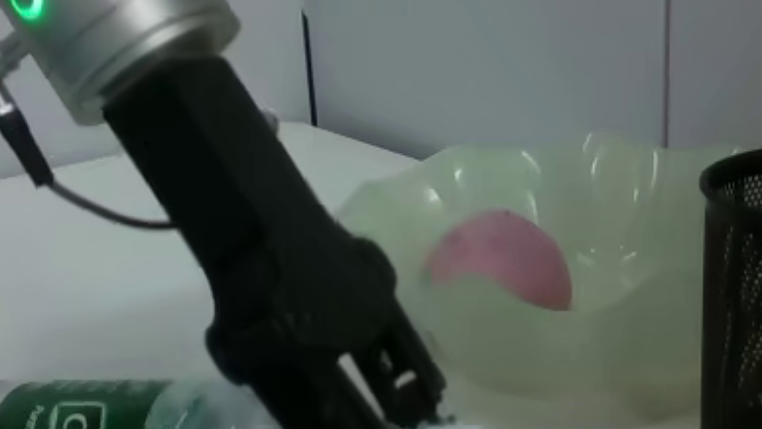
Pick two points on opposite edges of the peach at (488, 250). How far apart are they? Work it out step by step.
Real span ~ 5.6 cm
Opposite edges: (441, 239), (568, 269)
Apparent span = sqrt((568 - 441)**2 + (269 - 239)**2) = 130 px
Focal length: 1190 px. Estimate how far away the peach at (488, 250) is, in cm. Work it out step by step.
Depth = focal length * real span / apparent span = 1190 * 5.6 / 130 = 51.3 cm
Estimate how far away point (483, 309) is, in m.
0.446
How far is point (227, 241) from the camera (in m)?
0.294
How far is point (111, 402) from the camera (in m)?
0.355
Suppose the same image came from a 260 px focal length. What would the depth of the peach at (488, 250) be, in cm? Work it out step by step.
Depth = focal length * real span / apparent span = 260 * 5.6 / 130 = 11.2 cm
